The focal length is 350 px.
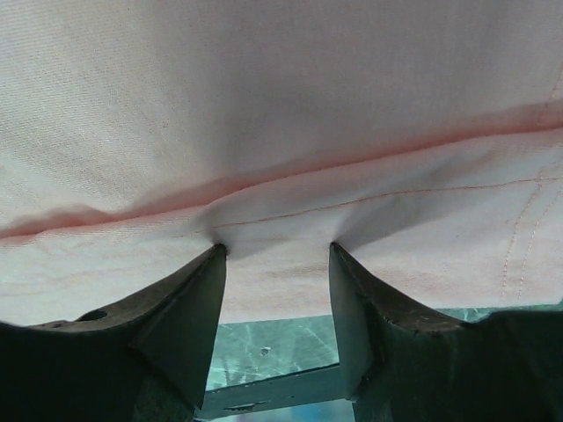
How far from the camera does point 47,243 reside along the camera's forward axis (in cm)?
13.6

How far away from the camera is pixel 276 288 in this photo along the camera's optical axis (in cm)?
17.5

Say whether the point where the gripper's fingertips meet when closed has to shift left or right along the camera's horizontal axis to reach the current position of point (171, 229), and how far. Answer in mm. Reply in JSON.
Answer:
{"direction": "left", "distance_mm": 39}

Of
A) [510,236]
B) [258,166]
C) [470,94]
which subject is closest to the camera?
[470,94]

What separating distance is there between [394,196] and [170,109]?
0.078 metres

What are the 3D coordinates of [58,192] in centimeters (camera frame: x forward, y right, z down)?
(12.0, -8.0, -0.6)

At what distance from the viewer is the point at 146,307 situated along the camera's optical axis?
0.267 ft

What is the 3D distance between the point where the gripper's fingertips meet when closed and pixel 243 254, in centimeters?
1.5

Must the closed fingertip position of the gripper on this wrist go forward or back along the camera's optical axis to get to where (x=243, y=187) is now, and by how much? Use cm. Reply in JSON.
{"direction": "back", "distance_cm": 3.0}

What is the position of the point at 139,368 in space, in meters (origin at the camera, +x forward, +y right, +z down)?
(0.065, -0.028, 0.030)

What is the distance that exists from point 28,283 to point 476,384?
18.7 cm

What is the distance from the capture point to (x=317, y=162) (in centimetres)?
11.1

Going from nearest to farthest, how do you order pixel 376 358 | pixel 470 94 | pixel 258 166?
pixel 376 358 → pixel 470 94 → pixel 258 166

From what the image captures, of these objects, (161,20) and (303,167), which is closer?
(161,20)

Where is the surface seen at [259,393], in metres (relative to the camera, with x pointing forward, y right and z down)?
(0.413, -0.034, 0.222)

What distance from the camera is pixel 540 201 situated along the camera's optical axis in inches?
4.82

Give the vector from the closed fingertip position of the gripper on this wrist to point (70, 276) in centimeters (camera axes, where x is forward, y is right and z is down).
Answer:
(0.8, -9.4, 1.2)

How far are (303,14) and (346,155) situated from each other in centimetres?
4.5

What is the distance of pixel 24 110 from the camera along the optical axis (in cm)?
9.4

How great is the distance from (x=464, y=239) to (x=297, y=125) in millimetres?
90

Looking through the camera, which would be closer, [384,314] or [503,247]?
[384,314]

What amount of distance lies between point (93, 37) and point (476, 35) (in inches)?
3.45

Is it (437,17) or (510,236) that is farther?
(510,236)

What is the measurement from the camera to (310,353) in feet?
0.929

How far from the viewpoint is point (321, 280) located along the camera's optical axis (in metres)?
0.173

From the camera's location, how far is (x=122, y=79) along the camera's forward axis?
8.7 cm

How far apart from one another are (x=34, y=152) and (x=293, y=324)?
6.90 inches
